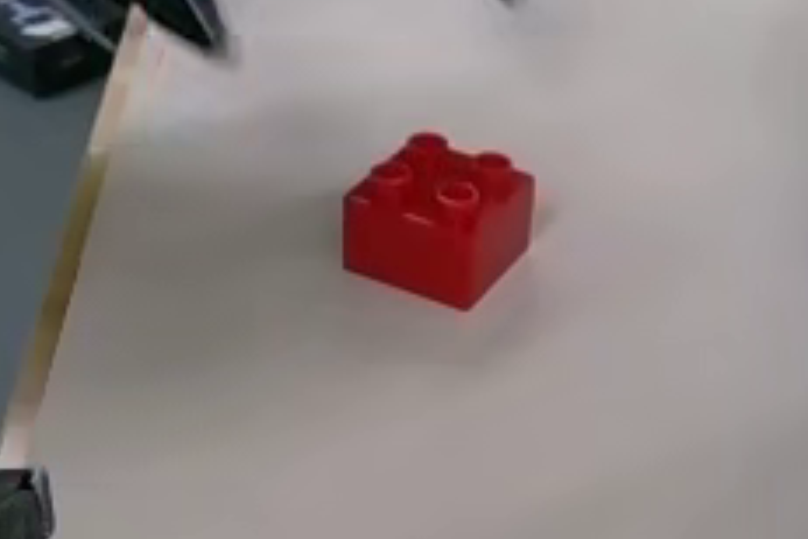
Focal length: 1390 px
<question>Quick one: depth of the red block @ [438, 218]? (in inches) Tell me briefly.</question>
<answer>The z-distance from the camera to the red block @ [438, 218] is 11.4 inches.</answer>
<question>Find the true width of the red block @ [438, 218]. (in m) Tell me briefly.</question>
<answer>The true width of the red block @ [438, 218] is 0.041 meters.</answer>
